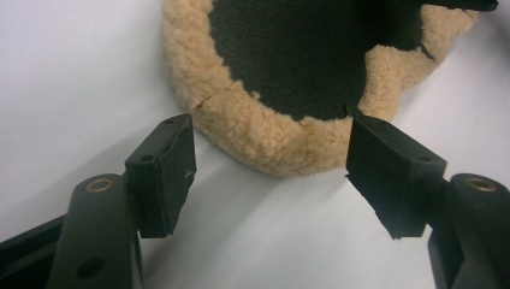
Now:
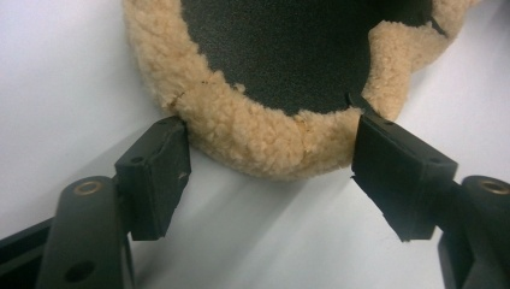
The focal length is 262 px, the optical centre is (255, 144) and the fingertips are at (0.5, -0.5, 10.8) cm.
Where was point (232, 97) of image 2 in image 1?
[249, 102]
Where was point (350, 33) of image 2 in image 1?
[349, 53]
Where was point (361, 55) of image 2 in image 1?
[358, 73]
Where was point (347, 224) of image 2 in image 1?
[341, 221]
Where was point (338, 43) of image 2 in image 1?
[338, 62]
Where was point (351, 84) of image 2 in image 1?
[349, 97]
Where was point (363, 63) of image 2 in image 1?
[360, 80]
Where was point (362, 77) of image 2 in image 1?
[358, 92]
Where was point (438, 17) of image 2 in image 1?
[427, 43]
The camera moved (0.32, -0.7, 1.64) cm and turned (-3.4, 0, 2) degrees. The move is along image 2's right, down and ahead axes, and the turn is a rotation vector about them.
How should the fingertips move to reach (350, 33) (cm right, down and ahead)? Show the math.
In image 1: (349, 53)
Lens distortion: small
With the camera's turn undone = (349, 53) rotated by (3.4, 0, -2) degrees = (348, 32)
Shift in x = 348 - 350 = -2 px, too small to triangulate
Estimated depth ≈ 11.9 cm
Right of the camera = (x - centre x) * depth / focal length = (350 - 255) * 11.9 / 262 = 4.3 cm
Down from the camera = (y - centre y) * depth / focal length = (33 - 144) * 11.9 / 262 = -5.0 cm
From the fingertips = (right, down, depth) - fingertips = (4.3, -5.0, 11.9) - (0.5, -0.5, 10.8) = (3.8, -4.5, 1.1) cm
Would closing now pinch that exact spot? no
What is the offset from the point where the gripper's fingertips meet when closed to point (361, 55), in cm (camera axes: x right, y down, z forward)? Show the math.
In image 1: (358, 73)
Lens distortion: small
With the camera's turn undone = (358, 73) rotated by (3.4, 0, -2) degrees = (357, 52)
Shift in x = 357 - 361 = -4 px, too small to triangulate
Estimated depth ≈ 12.0 cm
Right of the camera = (x - centre x) * depth / focal length = (361 - 255) * 12.0 / 262 = 4.9 cm
Down from the camera = (y - centre y) * depth / focal length = (55 - 144) * 12.0 / 262 = -4.1 cm
From the fingertips = (right, down, depth) - fingertips = (4.9, -4.1, 12.0) - (0.5, -0.5, 10.8) = (4.4, -3.6, 1.2) cm
Would closing now pinch that exact spot? no
